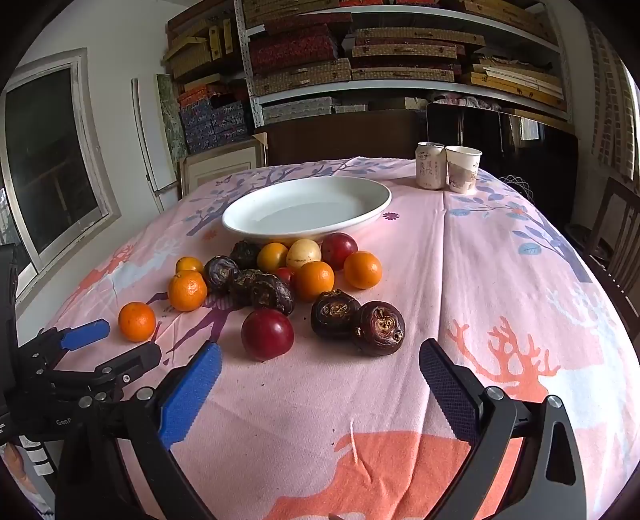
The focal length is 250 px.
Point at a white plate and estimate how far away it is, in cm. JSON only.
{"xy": [316, 206], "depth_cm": 40.2}
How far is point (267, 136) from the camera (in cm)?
120.9
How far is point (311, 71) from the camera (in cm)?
95.0
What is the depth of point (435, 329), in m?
0.180
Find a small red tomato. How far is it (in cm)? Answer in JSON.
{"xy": [267, 331], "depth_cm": 17.0}
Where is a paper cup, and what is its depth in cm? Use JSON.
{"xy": [463, 161], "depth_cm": 35.8}
